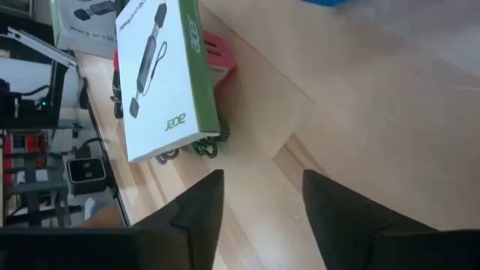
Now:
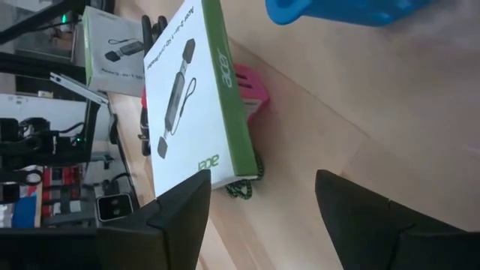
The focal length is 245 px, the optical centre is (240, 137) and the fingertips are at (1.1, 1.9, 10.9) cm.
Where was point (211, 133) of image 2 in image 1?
[179, 94]
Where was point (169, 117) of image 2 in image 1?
[140, 79]
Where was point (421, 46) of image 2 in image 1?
[361, 27]
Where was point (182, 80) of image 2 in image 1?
[154, 44]
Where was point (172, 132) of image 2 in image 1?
[144, 93]
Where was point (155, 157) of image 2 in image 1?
[127, 118]
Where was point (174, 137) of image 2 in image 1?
[145, 98]
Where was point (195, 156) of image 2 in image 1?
[164, 115]
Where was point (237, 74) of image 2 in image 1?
[207, 41]
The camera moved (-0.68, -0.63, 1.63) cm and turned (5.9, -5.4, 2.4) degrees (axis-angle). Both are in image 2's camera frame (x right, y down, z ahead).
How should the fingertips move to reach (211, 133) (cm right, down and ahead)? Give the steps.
Match in image 1: (179, 94)
Lens distortion: small
With the camera's turn undone = (179, 94) rotated by (-5.9, 5.4, -2.4) degrees = (202, 122)
Shift in y = 122 - 133 = -11 px
Pixels from centre = 122 - 137 = -15 px
Depth = (focal length × move down - pixels from centre × move ahead) / shift = (245 × (-0.63) - (-15) × 1.63) / (-11) = (-154.35 - (-24.45)) / (-11) = -129.9 / (-11) = 11.8 cm
Right of the camera = (x - centre x) × depth / focal length = (211 - 240) × 11.8 / 245 = -1.4 cm
Down from the camera = (y - centre y) × depth / focal length = (133 - 137) × 11.8 / 245 = -0.2 cm
Offset = (right, down, depth) - fingertips = (-1.4, -0.2, 11.8) - (1.1, 1.9, 10.9) = (-2.5, -2.1, 0.9) cm
Between the fingers? no
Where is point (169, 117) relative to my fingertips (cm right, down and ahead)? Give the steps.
Match in image 1: (140, 79)
Lens distortion: small
With the camera's turn undone = (140, 79) rotated by (-5.9, 5.4, -2.4) degrees = (166, 110)
Shift in y = 110 - 117 = -7 px, too small to triangulate
Depth ≈ 15.6 cm
Right of the camera = (x - centre x) × depth / focal length = (169 - 240) × 15.6 / 245 = -4.5 cm
Down from the camera = (y - centre y) × depth / focal length = (117 - 137) × 15.6 / 245 = -1.3 cm
Offset = (right, down, depth) - fingertips = (-4.5, -1.3, 15.6) - (1.1, 1.9, 10.9) = (-5.6, -3.2, 4.7) cm
Between the fingers? no
